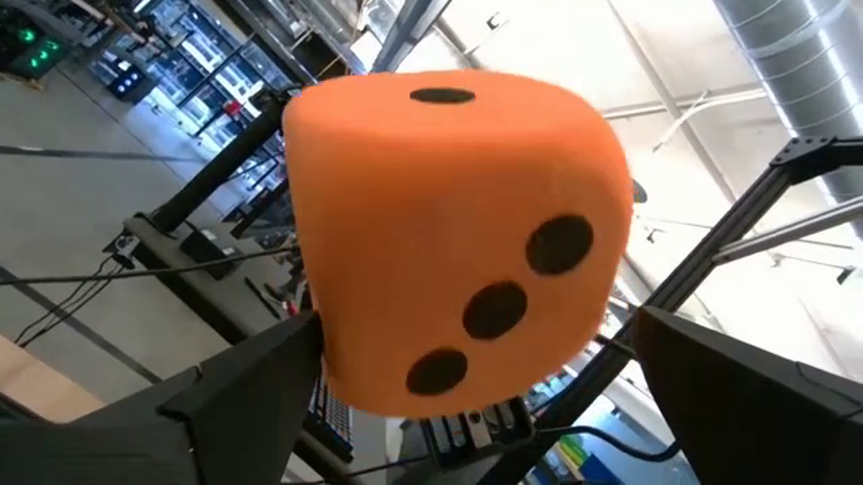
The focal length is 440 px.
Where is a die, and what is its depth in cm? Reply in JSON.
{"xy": [459, 231], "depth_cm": 8.8}
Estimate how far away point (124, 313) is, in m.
2.375
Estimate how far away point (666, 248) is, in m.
4.047
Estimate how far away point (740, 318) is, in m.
3.717
